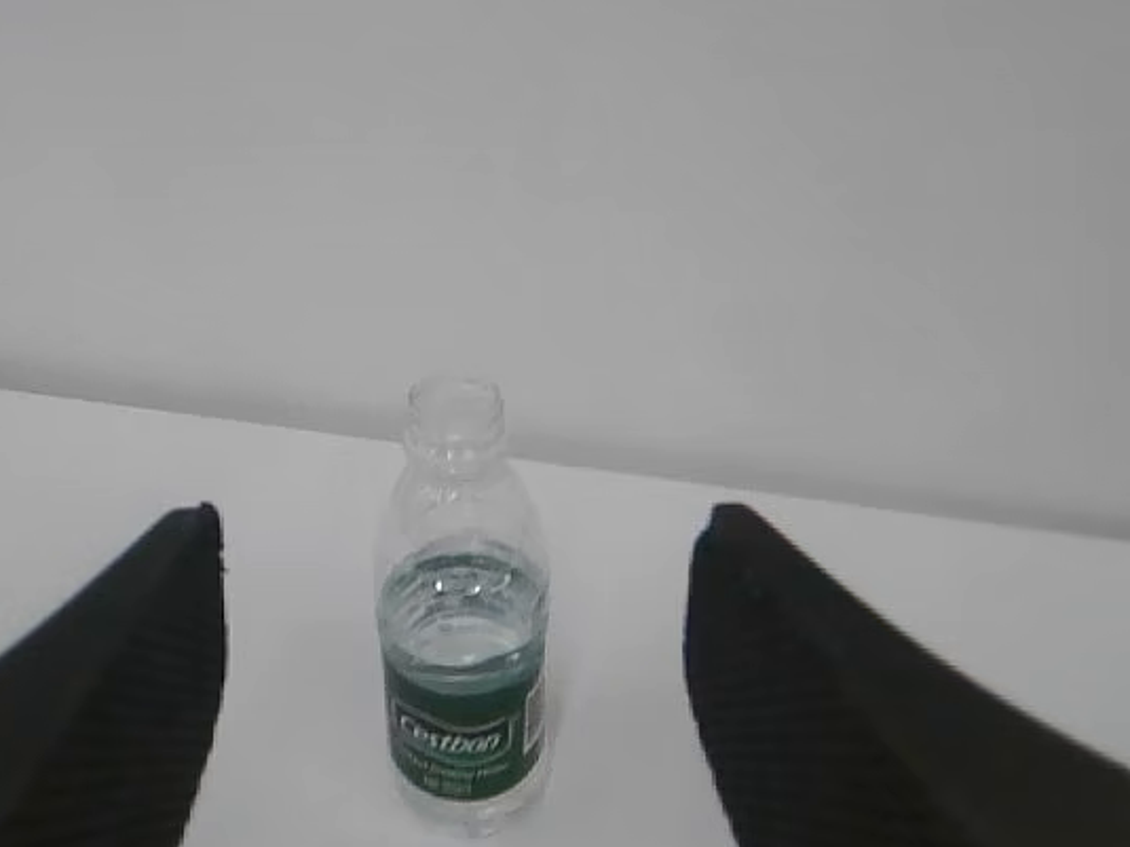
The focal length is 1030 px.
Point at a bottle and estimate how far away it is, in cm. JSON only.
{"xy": [465, 706], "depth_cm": 33.8}
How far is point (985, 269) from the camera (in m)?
0.467
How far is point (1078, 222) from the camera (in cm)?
44.6
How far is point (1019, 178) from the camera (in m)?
0.442
